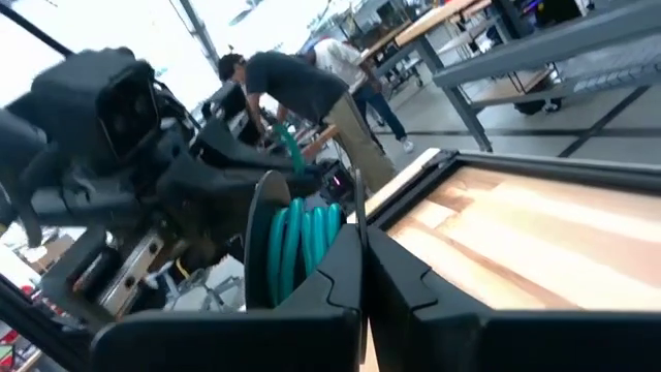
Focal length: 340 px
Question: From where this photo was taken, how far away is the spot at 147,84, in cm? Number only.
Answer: 19.6

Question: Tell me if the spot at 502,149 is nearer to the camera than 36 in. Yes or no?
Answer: No.

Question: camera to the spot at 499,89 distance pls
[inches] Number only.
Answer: 72.2

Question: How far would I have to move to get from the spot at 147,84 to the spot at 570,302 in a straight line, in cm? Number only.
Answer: 37.9

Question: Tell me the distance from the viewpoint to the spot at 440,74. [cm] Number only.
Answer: 188.4

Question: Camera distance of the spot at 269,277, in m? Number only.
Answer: 0.113

